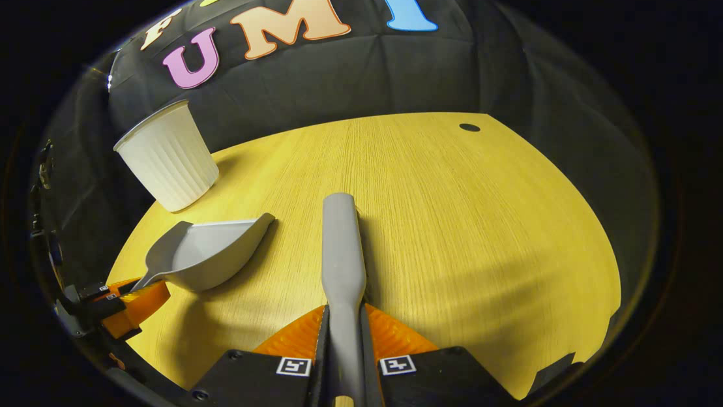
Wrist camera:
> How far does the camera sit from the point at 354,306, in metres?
Along the camera's viewing axis, the point at 354,306 is 0.122 metres out.
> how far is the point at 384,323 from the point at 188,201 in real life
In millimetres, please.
The straight-line distance between the point at 188,201 and the point at 384,323 is 535 millimetres.
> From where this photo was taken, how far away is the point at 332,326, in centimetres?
The point at 332,326 appears at a camera distance of 10.6 centimetres.
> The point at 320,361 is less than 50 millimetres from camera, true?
no
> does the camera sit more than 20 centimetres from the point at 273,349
no
